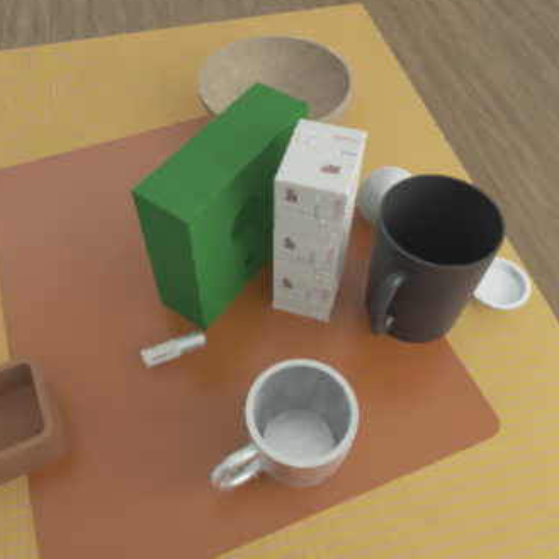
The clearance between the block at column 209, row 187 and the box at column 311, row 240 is 0.5 in.
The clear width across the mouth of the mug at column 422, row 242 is 3.3 in.
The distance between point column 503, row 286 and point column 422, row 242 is 3.3 in.
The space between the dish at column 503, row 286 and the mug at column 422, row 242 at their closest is 0.4 in.
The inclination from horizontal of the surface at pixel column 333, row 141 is 0°.
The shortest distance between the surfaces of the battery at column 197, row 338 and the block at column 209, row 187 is 0.2 in.
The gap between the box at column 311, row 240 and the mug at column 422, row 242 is 0.8 in.
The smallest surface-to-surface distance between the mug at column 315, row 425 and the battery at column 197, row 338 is 2.9 in.
